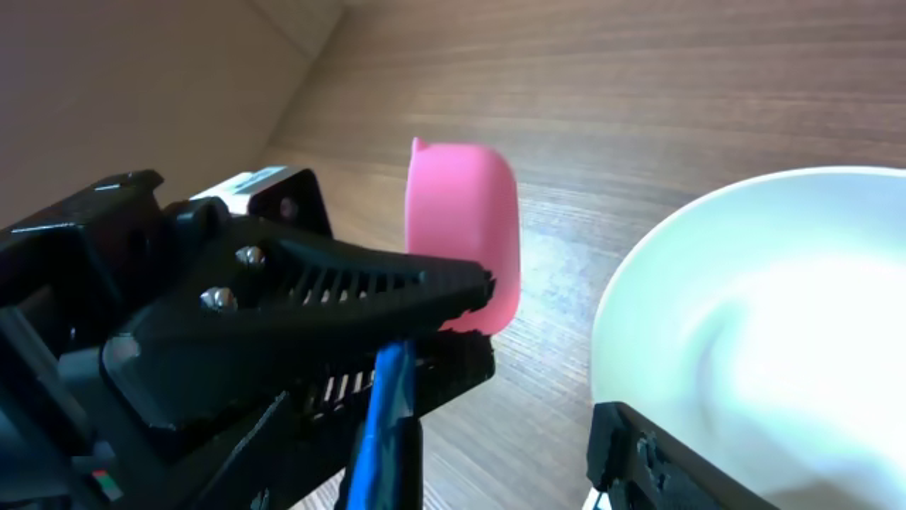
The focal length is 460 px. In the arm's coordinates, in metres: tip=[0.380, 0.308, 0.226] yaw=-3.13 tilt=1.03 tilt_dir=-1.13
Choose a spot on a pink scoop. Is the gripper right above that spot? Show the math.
Pink scoop: pixel (462, 233)
Where the gripper would land: (676, 465)
Offset right in the image: about -0.006 m
Offset up in the image: about 0.054 m
Image right, in the arm's axes = (cos(yaw), sin(yaw)) = (cos(-3.13), sin(-3.13)) = (-1.000, -0.012)
Image up, in the arm's axes = (-sin(yaw), cos(yaw)) = (0.012, -1.000)
Move = offset right * image right + offset up * image up = -0.006 * (-1.000, -0.012) + 0.054 * (0.012, -1.000) = (0.007, -0.054) m
Goal = tip + move = (0.380, 0.308) + (0.007, -0.054) = (0.387, 0.254) m
Length of the move = sqrt(0.007^2 + (-0.054)^2) = 0.054 m
Lined up (within 0.02 m)? 0.054 >= 0.02, so no
